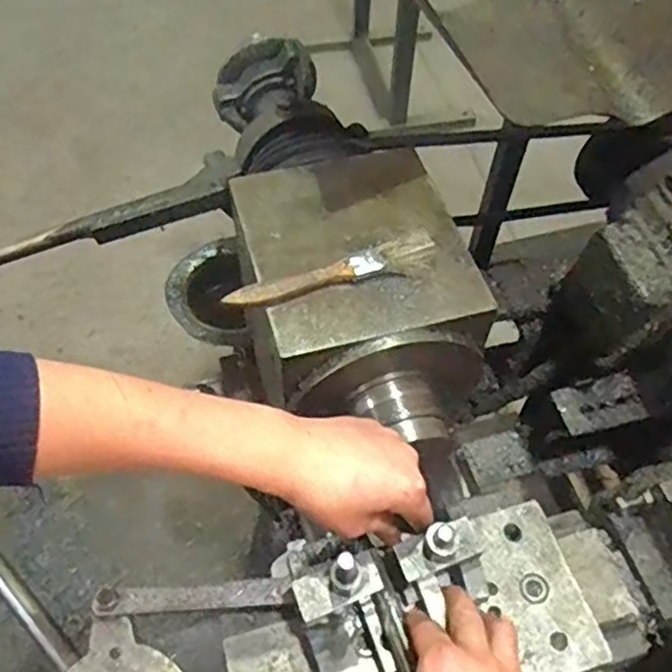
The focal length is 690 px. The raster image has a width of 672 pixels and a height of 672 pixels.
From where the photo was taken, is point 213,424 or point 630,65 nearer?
point 213,424

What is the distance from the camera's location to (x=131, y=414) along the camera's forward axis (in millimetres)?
350

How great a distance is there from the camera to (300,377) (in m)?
0.476

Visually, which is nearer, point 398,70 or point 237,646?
point 237,646

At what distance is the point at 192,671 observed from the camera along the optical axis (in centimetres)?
48.6

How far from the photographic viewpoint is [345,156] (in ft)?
1.881

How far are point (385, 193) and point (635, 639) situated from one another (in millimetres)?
378

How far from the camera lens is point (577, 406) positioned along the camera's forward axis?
2.225 ft

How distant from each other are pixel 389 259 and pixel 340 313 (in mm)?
55

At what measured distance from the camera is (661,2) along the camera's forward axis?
25.32 inches

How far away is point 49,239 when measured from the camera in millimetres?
618

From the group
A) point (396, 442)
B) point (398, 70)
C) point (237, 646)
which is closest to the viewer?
point (396, 442)

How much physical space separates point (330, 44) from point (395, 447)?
2.201 meters

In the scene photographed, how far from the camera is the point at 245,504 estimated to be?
143.2 centimetres

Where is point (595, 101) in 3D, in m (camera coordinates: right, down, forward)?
(0.229, -0.207, 0.605)

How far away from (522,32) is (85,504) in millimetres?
1241

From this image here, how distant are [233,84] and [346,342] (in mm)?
372

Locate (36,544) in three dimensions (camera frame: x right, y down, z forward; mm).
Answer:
(-621, 433, 1422)

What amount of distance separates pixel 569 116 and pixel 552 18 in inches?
5.66

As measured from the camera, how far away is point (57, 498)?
1.442m

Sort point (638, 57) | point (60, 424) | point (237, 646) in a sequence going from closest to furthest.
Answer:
point (60, 424), point (237, 646), point (638, 57)

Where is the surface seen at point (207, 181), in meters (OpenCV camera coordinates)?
(-0.121, -0.145, 0.643)
